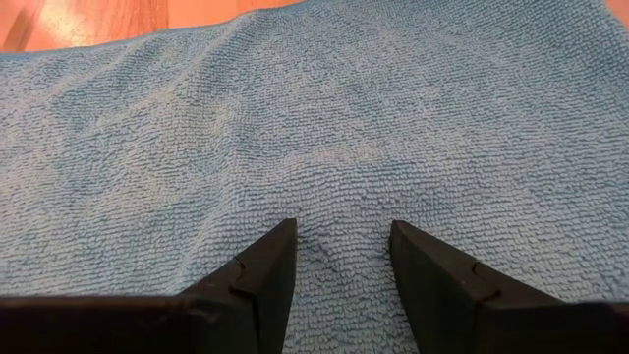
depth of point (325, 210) approx. 4.3 inches
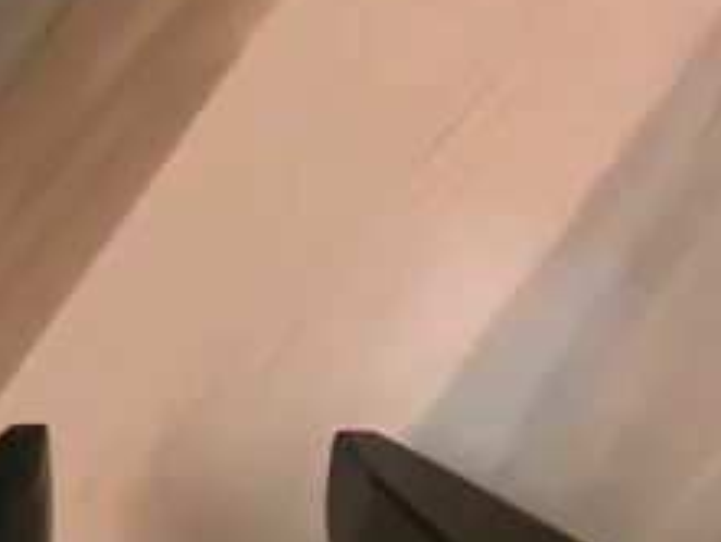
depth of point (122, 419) approx. 5.0 inches
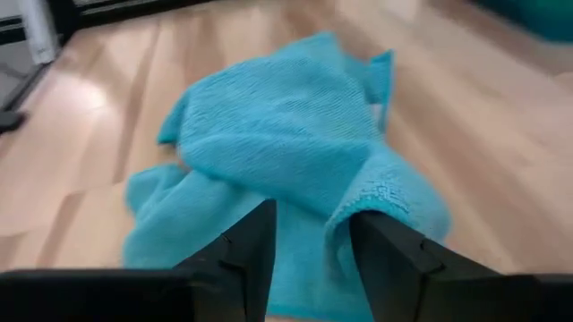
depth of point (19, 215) approx. 8.2 inches
